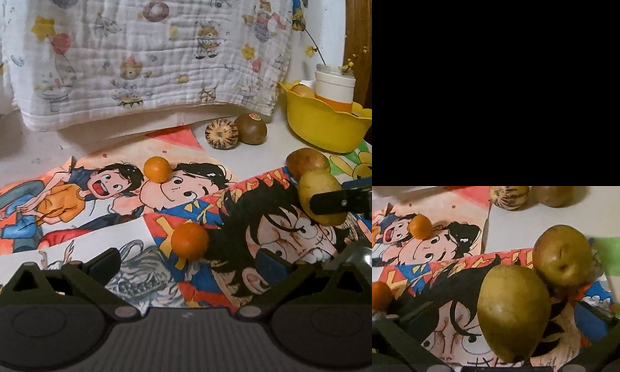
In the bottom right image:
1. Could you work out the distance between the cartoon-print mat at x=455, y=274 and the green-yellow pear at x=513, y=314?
4.6 in.
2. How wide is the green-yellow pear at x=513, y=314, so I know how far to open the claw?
2.0 in.
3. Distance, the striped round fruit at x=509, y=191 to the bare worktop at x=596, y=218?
4.5 in.
